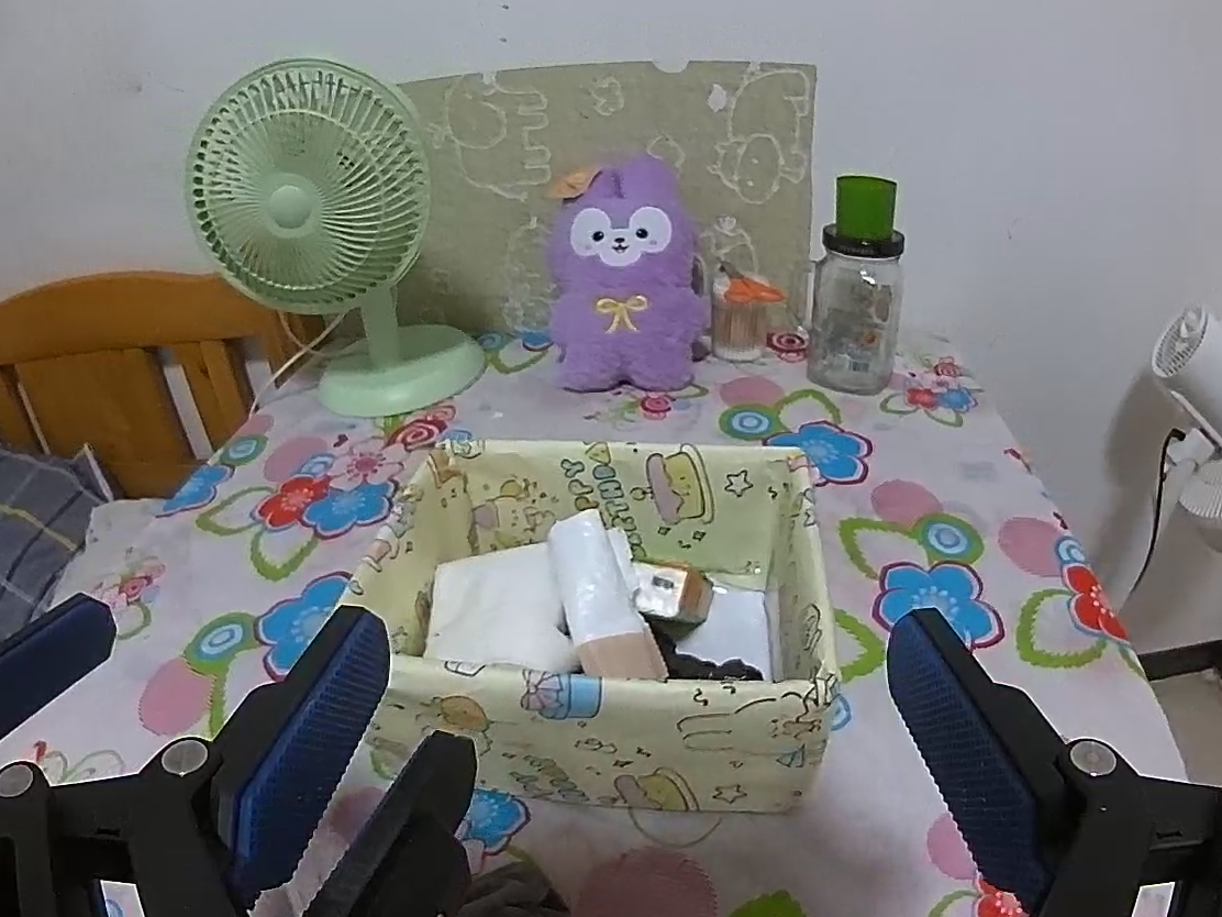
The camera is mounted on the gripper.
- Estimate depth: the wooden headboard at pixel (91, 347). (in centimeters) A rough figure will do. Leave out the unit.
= 75
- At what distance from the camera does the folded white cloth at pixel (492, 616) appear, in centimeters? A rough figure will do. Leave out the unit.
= 28
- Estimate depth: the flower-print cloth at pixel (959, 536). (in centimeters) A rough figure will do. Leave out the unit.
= 41
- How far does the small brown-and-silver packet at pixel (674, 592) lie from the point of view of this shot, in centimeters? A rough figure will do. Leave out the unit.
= 29
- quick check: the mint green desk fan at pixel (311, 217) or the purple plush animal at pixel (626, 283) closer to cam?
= mint green desk fan
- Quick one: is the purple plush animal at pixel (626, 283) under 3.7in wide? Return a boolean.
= False
